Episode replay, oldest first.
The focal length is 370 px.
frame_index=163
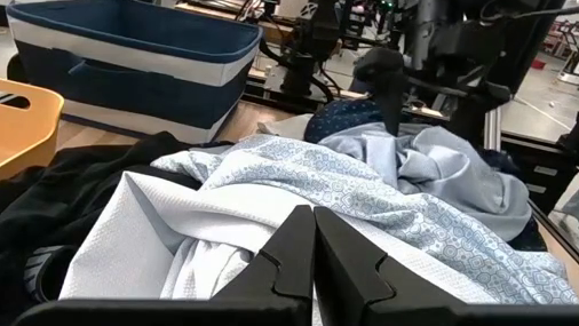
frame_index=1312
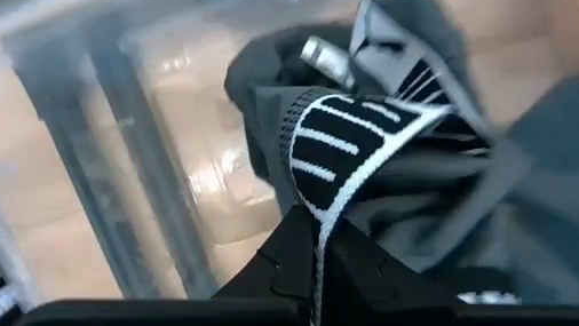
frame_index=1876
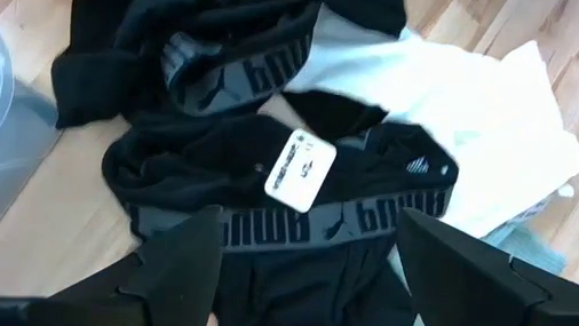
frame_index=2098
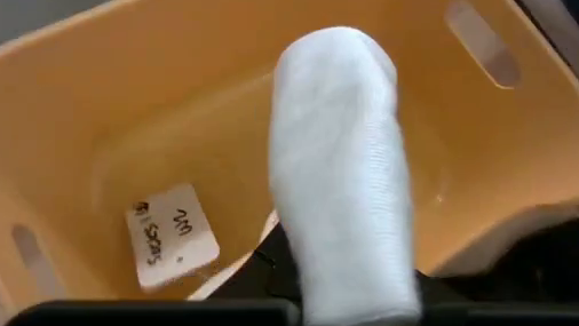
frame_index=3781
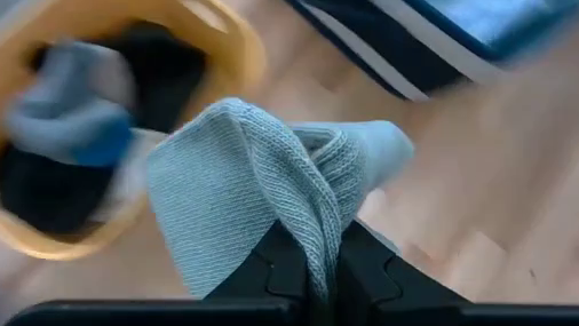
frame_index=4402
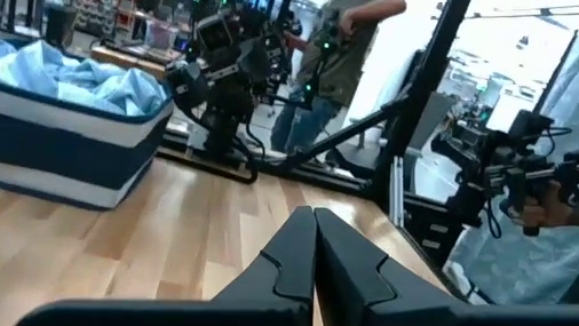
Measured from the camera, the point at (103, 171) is 421 mm away.
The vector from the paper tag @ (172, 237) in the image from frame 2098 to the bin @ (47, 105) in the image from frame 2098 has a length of 81 mm.
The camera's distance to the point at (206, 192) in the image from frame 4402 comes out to 553 mm.
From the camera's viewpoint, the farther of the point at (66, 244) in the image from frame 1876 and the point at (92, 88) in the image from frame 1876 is the point at (66, 244) in the image from frame 1876.
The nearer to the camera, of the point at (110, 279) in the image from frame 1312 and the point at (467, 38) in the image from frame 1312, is the point at (467, 38) in the image from frame 1312.
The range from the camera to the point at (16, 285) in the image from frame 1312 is 338 mm.
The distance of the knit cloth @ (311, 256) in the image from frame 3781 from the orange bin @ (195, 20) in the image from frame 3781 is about 263 mm.
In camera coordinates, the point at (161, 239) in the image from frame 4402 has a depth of 409 mm.
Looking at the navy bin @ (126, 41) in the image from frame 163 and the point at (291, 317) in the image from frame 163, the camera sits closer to the point at (291, 317) in the image from frame 163.
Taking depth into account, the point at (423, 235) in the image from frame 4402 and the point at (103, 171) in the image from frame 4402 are 854 mm apart.
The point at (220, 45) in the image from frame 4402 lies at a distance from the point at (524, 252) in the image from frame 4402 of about 3585 mm.
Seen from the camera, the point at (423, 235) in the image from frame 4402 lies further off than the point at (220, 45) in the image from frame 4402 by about 464 mm.
